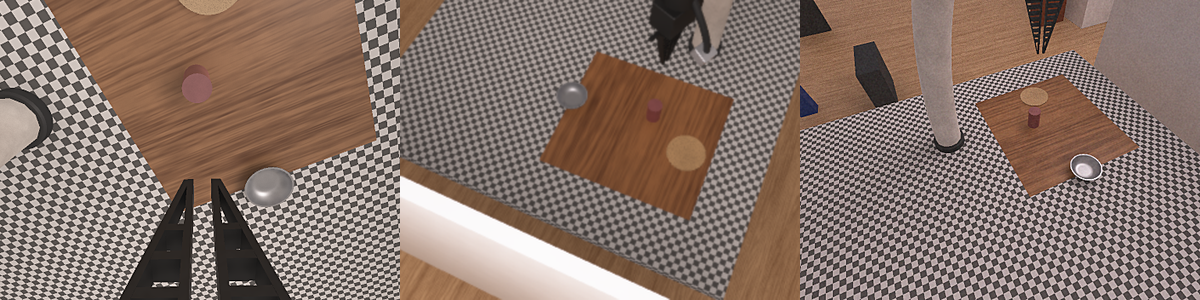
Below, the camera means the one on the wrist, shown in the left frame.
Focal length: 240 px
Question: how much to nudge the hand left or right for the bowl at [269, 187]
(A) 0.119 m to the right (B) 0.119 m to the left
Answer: (A)

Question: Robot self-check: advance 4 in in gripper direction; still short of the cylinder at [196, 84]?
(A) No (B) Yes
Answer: (B)

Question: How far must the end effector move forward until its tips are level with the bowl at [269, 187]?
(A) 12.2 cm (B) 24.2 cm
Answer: (B)

